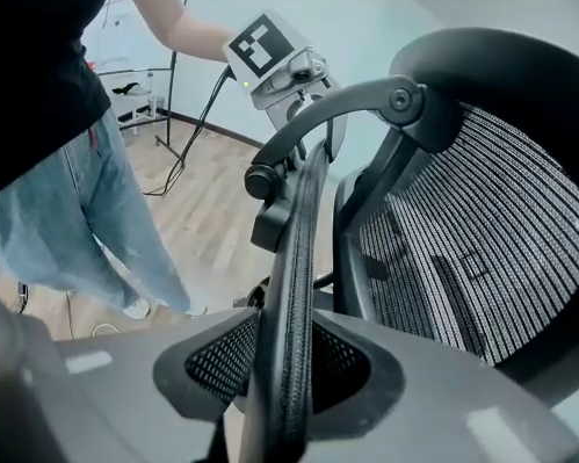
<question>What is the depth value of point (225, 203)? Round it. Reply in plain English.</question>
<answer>Point (225, 203) sits 141 cm from the camera.</answer>
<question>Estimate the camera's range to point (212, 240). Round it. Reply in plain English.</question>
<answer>The camera depth at point (212, 240) is 116 cm.</answer>
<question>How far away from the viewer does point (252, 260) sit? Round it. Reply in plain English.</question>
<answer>From the lens, point (252, 260) is about 121 cm away.</answer>
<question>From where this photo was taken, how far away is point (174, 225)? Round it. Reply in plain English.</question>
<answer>The photo places point (174, 225) at a depth of 109 cm.</answer>
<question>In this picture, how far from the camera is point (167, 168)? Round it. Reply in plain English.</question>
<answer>By my estimate, point (167, 168) is 135 cm from the camera.</answer>
